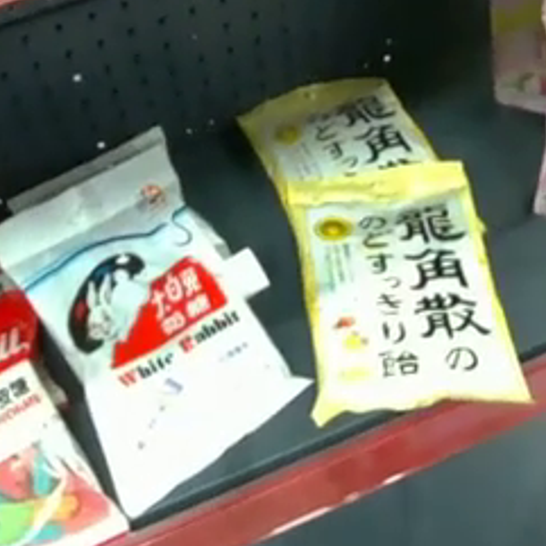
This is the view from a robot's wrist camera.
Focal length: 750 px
Would the yellow packet turn out too wide for fingers spreading to 3 inches?
=> Yep
which way should the yellow packet move sideways to be horizontally centered in the image? one word please.
=> Left
